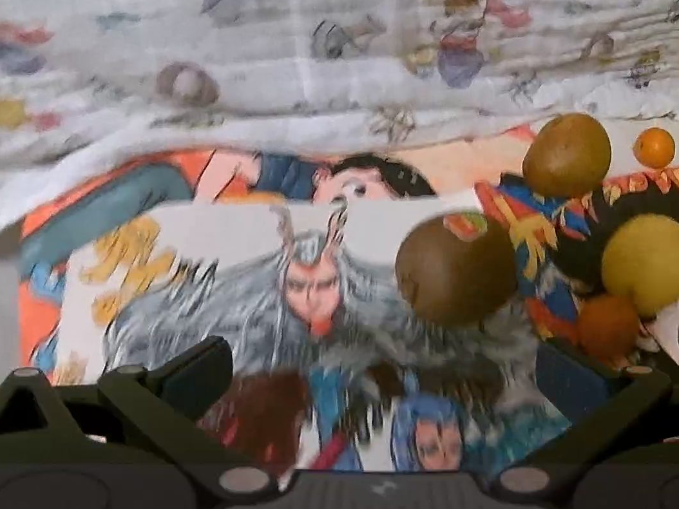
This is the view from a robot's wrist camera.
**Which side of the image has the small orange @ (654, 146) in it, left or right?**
right

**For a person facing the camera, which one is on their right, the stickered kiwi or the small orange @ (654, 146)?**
the stickered kiwi

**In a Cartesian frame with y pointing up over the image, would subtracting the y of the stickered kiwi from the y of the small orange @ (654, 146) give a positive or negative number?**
positive

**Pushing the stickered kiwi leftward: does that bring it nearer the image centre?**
yes

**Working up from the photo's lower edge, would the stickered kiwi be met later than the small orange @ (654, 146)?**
no

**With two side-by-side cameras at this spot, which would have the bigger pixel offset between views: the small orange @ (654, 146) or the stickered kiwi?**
the stickered kiwi

